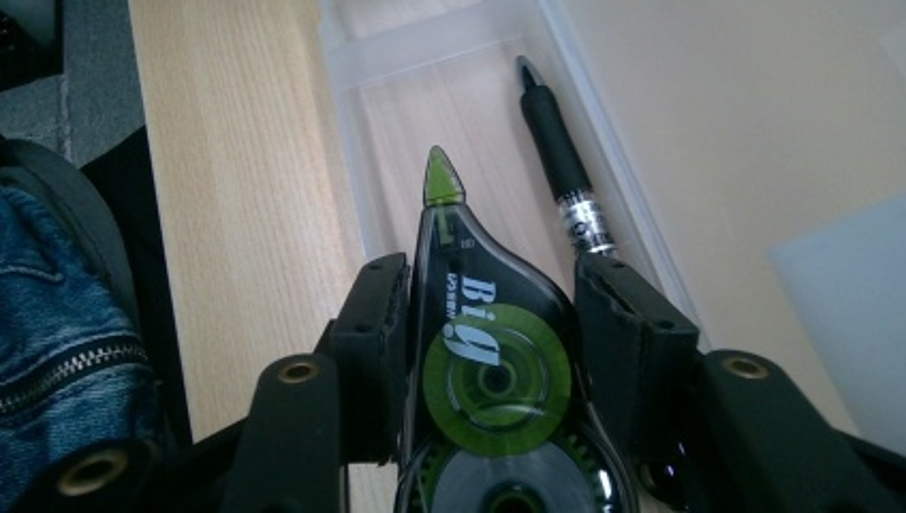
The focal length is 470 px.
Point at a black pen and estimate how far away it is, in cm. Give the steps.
Pixel: (565, 169)
Edge pixels: (544, 164), (575, 152)
Apparent size = sqrt((575 - 544)**2 + (164 - 152)**2) = 33 px
Physical size ~ 1.0 cm
Distance from the camera = focal length * physical size / apparent size = 470 * 1.0 / 33 = 14.2 cm
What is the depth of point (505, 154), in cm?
15.4
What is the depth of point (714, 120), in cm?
14.9
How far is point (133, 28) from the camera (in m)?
0.192
